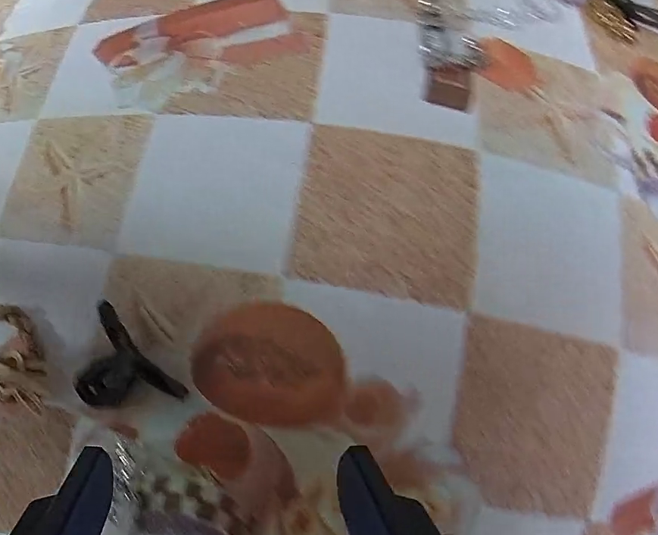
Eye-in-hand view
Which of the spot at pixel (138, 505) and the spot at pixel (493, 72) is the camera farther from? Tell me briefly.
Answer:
My answer is the spot at pixel (493, 72).
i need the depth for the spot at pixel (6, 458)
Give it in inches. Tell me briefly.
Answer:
Around 5.7 inches.
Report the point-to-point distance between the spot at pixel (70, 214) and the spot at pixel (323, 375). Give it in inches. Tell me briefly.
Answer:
Looks like 4.8 inches.
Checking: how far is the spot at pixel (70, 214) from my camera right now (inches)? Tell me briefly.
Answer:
About 6.8 inches from the camera.
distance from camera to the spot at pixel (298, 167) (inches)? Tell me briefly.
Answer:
That's 6.9 inches.
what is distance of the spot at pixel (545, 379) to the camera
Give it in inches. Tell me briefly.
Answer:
It's about 6.0 inches away.
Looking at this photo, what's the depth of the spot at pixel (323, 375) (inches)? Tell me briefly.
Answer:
Close to 6.0 inches.
